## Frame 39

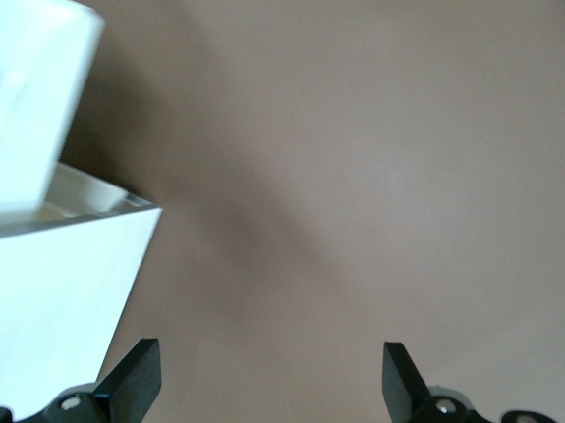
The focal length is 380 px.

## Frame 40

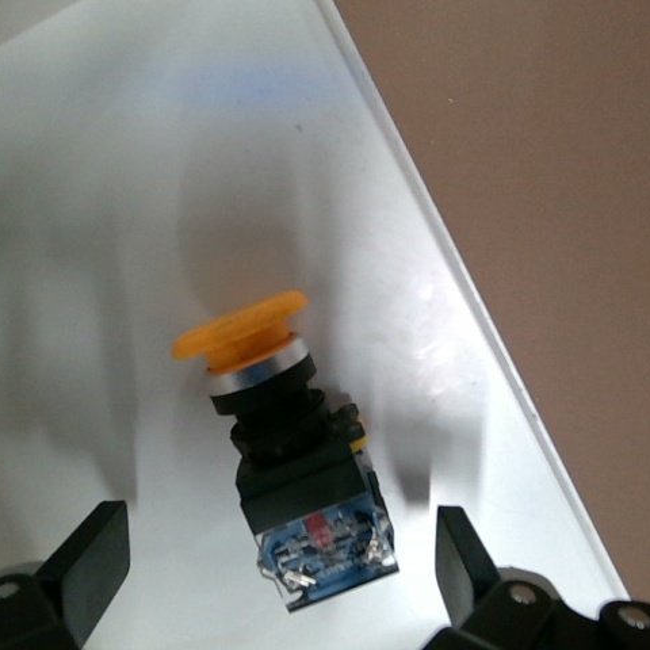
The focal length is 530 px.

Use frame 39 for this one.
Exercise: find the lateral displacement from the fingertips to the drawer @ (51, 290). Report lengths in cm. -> Left: 21.0 cm.
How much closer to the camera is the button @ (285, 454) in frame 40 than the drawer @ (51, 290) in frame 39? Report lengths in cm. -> 19.4 cm.
